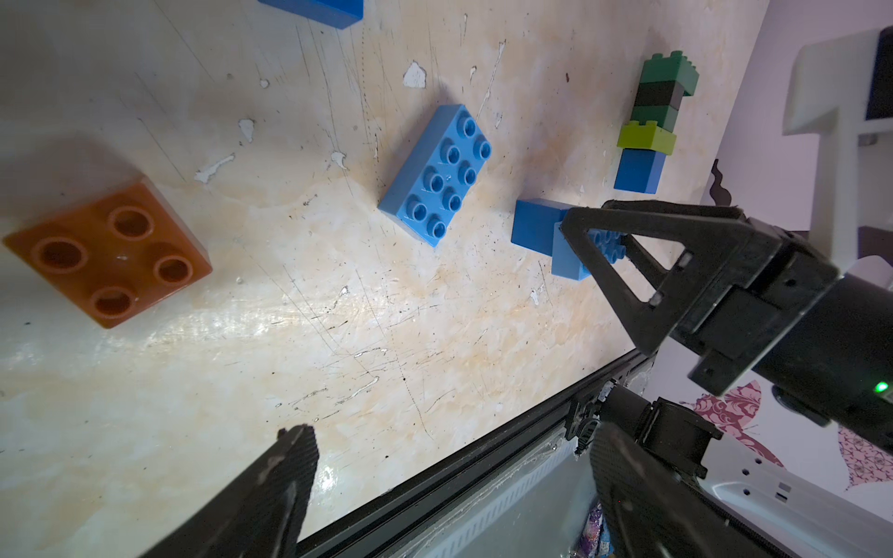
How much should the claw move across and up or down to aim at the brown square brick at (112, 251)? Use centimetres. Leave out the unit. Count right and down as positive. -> [-9.7, -5.2]
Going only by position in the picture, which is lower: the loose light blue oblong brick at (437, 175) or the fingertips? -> the fingertips
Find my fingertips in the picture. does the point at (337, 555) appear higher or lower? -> lower
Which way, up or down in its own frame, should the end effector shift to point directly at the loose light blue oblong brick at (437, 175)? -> up
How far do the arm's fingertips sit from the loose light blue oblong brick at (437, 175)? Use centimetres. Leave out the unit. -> 10.8
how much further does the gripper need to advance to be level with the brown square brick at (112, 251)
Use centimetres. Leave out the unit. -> 1.9
